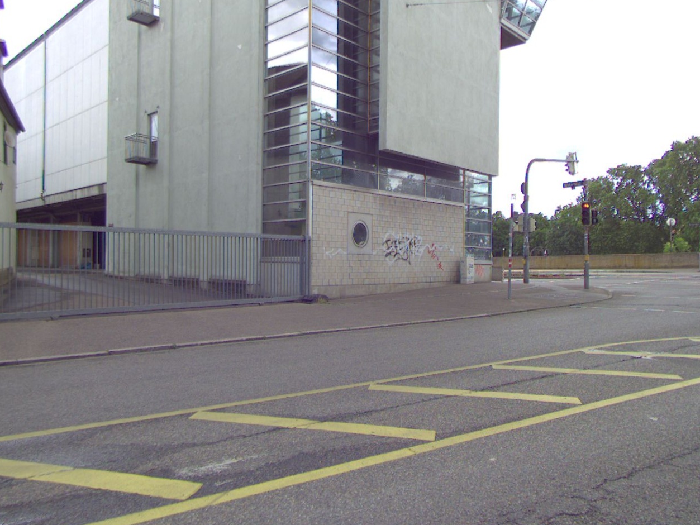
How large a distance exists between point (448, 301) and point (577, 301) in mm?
3571

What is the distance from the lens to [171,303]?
1370 centimetres

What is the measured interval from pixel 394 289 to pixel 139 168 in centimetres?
1335

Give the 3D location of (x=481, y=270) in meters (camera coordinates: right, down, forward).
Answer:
(6.02, 0.35, 25.98)

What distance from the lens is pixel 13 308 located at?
12.5 m

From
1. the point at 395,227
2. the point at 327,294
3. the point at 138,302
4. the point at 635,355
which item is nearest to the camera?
the point at 635,355

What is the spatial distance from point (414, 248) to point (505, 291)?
15.7 ft

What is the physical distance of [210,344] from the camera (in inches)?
359

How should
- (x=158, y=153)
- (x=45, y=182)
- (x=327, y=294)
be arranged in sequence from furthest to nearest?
(x=45, y=182) > (x=158, y=153) > (x=327, y=294)

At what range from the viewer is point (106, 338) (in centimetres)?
922

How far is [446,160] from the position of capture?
853 inches

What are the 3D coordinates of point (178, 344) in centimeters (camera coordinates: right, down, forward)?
(-290, 134, 911)

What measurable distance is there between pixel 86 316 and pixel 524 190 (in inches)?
837

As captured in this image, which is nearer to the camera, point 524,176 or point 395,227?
point 395,227

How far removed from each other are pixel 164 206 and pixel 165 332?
46.0 feet

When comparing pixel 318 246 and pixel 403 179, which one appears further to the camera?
pixel 403 179

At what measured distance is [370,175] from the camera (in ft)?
66.0

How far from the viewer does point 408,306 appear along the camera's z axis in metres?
14.8

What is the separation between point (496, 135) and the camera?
971 inches

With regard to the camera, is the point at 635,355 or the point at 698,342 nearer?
the point at 635,355

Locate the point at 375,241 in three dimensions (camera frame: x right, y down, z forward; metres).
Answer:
(0.88, -0.73, 20.07)

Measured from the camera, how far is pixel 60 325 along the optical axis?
10162 millimetres

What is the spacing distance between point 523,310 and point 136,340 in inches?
370
